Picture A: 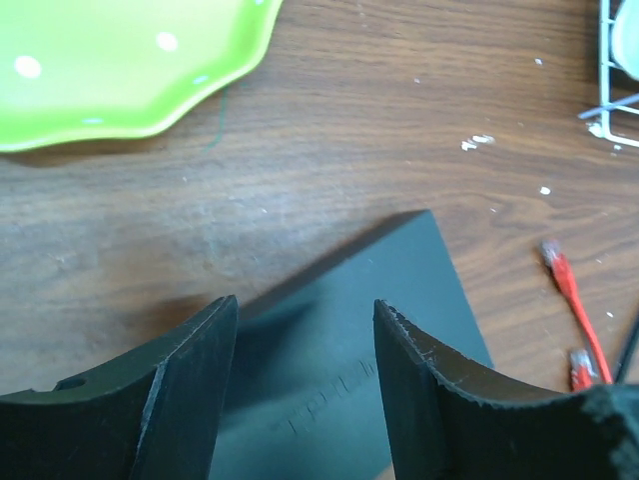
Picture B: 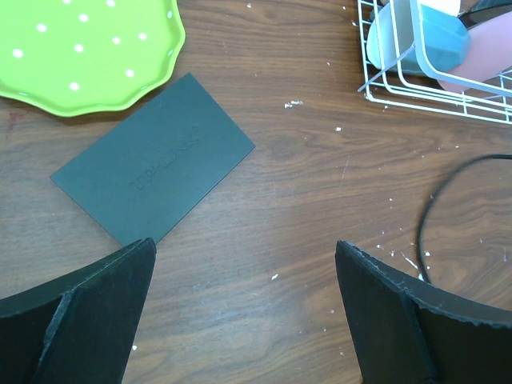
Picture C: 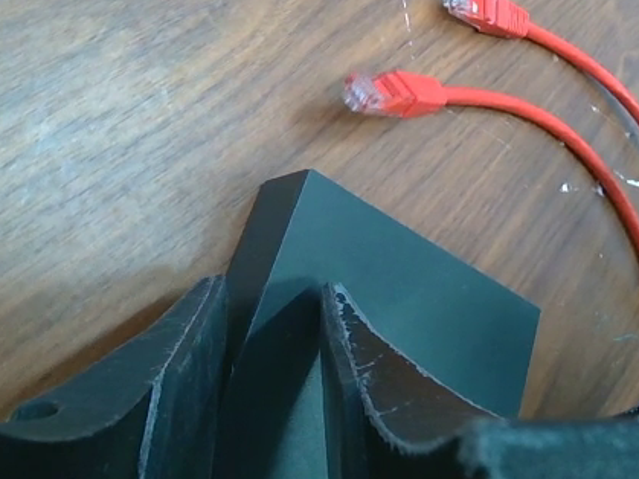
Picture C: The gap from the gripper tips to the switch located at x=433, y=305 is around 51 mm.
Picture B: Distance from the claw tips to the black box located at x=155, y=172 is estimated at 165 mm.
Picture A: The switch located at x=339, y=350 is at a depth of 176 mm.
